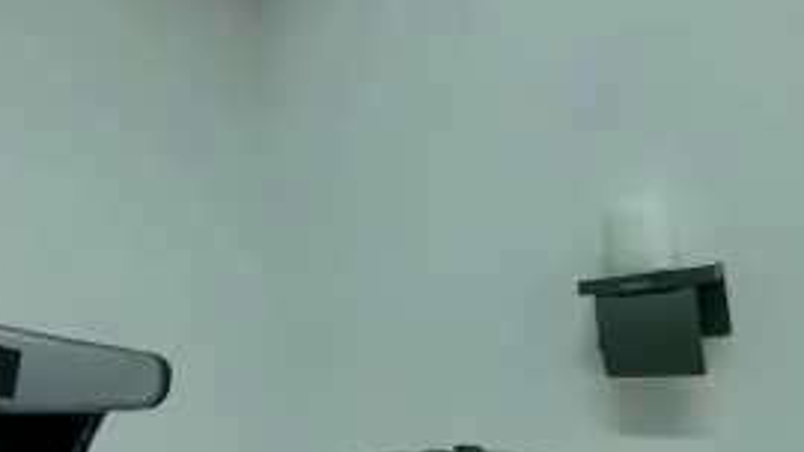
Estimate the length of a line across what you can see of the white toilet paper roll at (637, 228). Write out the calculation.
Physical size ≈ 9.9 cm
Opposite edges: (637, 194), (637, 272)
Size in the image = 272 − 194 = 78 px
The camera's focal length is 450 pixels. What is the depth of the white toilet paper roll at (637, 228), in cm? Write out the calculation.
Depth = focal length × physical size / size in the image = 450 × 9.9 / 78 = 57.1 cm
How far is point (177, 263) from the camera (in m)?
1.04
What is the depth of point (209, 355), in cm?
105.1
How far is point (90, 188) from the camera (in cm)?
91.0
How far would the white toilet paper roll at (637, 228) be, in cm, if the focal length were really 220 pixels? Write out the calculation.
Depth = focal length × physical size / size in the image = 220 × 9.9 / 78 = 27.9 cm
